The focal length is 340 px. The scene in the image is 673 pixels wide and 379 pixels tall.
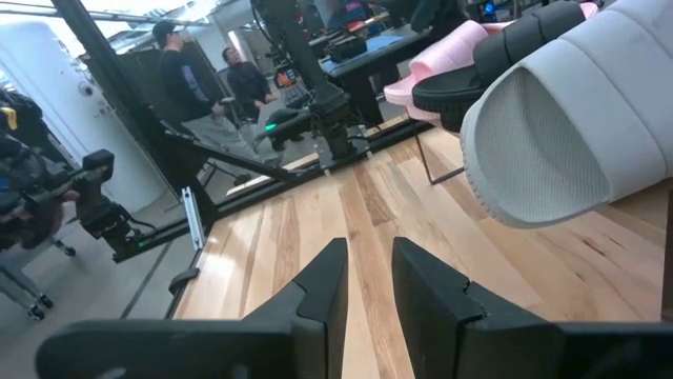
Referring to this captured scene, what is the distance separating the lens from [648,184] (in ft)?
0.566

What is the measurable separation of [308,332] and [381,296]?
0.396 metres

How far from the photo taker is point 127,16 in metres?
3.980

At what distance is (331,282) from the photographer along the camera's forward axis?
7.3cm

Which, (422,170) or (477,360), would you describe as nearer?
(477,360)

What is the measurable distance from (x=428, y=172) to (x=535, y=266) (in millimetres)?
286

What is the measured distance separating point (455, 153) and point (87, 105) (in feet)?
13.448

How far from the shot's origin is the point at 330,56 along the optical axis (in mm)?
1235

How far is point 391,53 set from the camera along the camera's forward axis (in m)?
1.126

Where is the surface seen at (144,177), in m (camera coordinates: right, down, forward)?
(-2.201, -0.159, 3.875)

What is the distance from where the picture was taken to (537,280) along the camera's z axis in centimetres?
35.1

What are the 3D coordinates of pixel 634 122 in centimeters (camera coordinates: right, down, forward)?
(14.5, -3.3, 16.5)

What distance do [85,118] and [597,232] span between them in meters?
4.344

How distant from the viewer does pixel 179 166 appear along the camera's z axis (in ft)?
2.538

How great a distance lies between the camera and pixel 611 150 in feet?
0.552

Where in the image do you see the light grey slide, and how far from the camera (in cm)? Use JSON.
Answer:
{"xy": [568, 148], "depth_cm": 19.6}

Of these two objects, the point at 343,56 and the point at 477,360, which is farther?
the point at 343,56

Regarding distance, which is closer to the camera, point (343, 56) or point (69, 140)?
point (343, 56)
